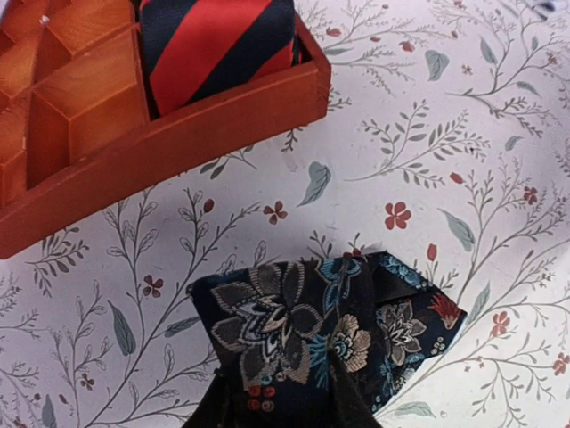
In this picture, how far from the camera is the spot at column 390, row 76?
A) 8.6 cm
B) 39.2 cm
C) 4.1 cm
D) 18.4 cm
D
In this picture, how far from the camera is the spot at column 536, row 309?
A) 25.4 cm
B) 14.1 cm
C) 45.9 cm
B
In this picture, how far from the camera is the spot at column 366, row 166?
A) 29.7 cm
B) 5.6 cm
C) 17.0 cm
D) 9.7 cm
C
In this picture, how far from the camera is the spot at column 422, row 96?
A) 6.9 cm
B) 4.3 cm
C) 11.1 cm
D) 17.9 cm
D
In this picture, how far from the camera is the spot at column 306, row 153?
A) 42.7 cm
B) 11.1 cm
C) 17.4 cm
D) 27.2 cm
C
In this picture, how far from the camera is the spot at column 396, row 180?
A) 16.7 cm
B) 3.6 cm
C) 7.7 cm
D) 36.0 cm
A
